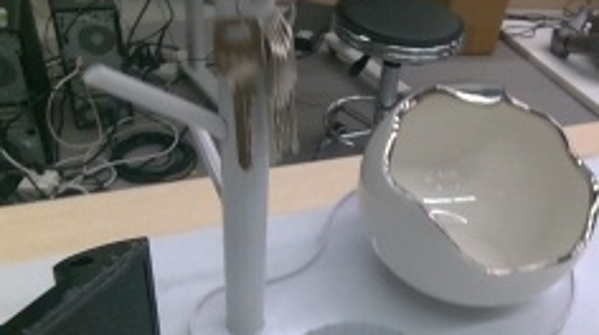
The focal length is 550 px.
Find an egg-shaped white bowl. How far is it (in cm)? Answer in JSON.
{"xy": [478, 196], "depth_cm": 36.3}
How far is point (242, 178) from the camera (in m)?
0.227
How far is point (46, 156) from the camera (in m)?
1.389
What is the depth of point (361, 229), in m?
0.369
